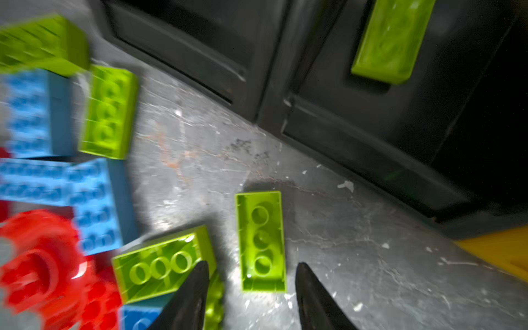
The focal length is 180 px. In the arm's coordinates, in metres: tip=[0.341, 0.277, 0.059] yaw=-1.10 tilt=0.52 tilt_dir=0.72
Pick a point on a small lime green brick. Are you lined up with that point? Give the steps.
Small lime green brick: at (153, 269)
Where the gripper would land: (258, 243)
Offset right in the picture ≈ -0.073 m
Offset up in the picture ≈ -0.017 m
Picture right, in the arm's axes = (cos(yaw), sin(yaw)) = (cos(-1.10), sin(-1.10)) = (0.454, -0.891)
Picture up, in the arm's axes = (-sin(yaw), cos(yaw)) = (0.891, 0.454)
Move = offset right · picture right + offset up · picture up = -0.073 · (0.454, -0.891) + (-0.017) · (0.891, 0.454) = (-0.048, 0.057) m
Goal = tip + move = (0.341, 0.277) + (-0.048, 0.057) = (0.293, 0.334) m
Distance to move = √((-0.048)² + 0.057²) = 0.075 m
Lined up (within 0.02 m)? 0.075 ≥ 0.02, so no
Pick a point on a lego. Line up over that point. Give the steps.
Lego: at (39, 126)
Where the gripper would land: (258, 243)
Offset right in the picture ≈ -0.171 m
Offset up in the picture ≈ 0.080 m
Picture right, in the arm's axes = (cos(yaw), sin(yaw)) = (cos(-1.10), sin(-1.10)) = (0.454, -0.891)
Picture up, in the arm's axes = (-sin(yaw), cos(yaw)) = (0.891, 0.454)
Move = offset right · picture right + offset up · picture up = -0.171 · (0.454, -0.891) + 0.080 · (0.891, 0.454) = (-0.006, 0.189) m
Goal = tip + move = (0.341, 0.277) + (-0.006, 0.189) = (0.335, 0.466) m
Distance to move = √((-0.006)² + 0.189²) = 0.189 m
Lined up to begin with (within 0.02 m)? 0.189 ≥ 0.02, so no
